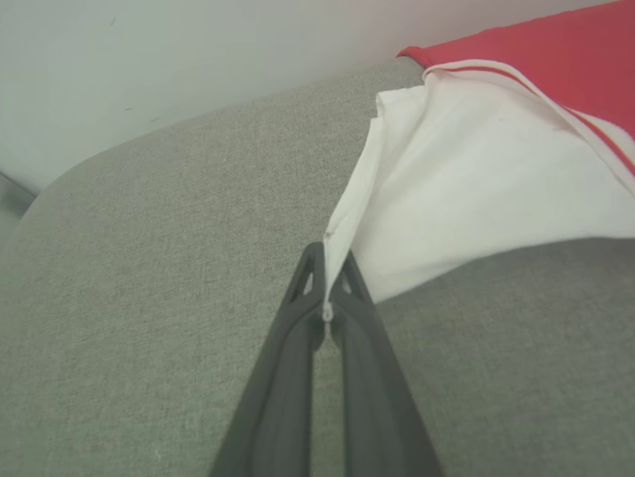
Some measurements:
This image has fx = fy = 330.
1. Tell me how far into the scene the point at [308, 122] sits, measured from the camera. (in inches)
9.6 in.
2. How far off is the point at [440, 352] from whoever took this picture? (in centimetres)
13.2 cm.
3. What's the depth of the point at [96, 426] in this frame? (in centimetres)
16.1 cm.
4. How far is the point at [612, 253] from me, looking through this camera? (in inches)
5.2 in.
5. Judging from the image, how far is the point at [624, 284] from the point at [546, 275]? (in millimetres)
31 mm.
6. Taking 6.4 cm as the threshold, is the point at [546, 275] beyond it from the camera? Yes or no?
Yes.
